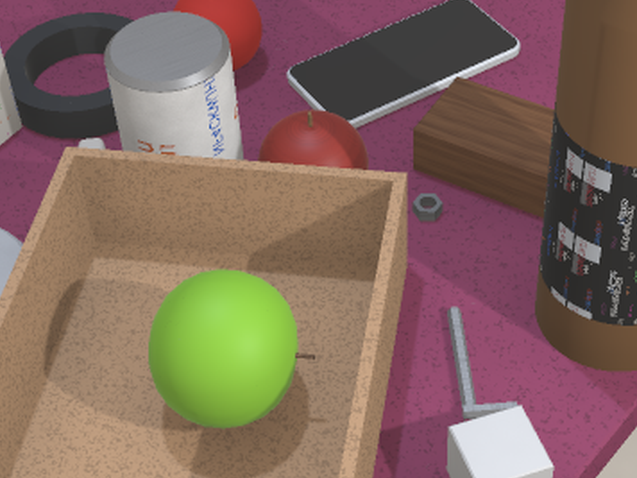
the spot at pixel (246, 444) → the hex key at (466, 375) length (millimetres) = 127
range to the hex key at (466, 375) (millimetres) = 742
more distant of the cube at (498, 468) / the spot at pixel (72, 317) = spot at pixel (72, 317)
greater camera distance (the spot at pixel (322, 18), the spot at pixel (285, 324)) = spot at pixel (322, 18)
